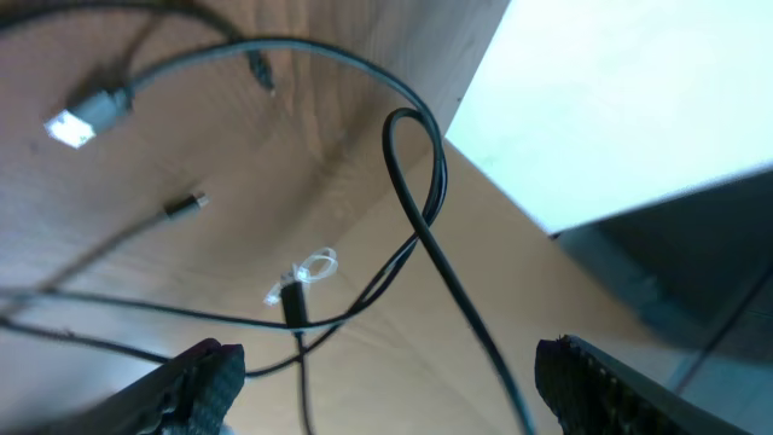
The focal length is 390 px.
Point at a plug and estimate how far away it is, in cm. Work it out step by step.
Pixel: (92, 115)
Edge pixels: (54, 138), (126, 92)
Size in the image = sqrt((126 - 54)^2 + (138 - 92)^2) = 85 px
True size ≈ 3.5 cm
Distance = focal length * true size / size in the image = 390 * 3.5 / 85 = 16.1 cm
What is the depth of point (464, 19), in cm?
44.6
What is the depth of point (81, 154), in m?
0.181
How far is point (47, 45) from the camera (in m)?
0.135
